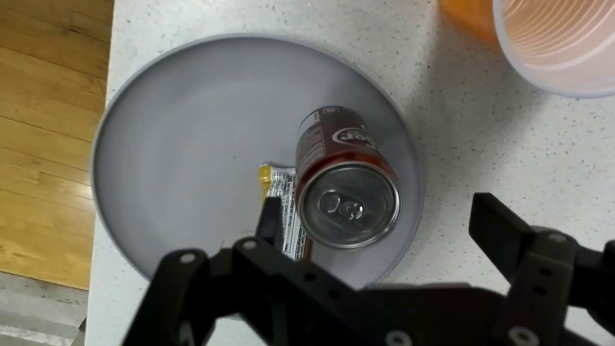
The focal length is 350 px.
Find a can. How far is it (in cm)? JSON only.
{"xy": [349, 202], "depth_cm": 17.7}
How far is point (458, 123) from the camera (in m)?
0.273
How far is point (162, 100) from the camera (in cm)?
25.6
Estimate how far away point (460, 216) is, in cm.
31.1
